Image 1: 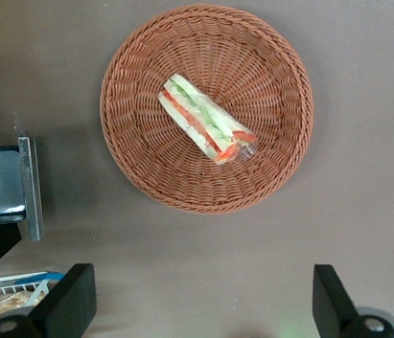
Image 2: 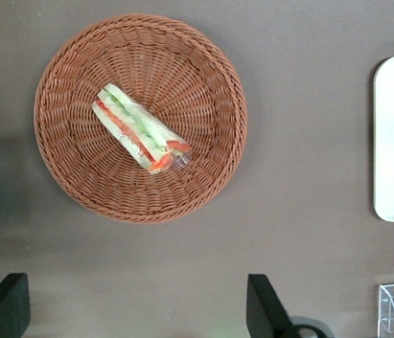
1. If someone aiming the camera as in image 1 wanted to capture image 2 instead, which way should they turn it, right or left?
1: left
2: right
2
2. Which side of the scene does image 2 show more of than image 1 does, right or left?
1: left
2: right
2
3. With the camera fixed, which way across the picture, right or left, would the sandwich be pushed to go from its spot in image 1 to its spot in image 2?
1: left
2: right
1
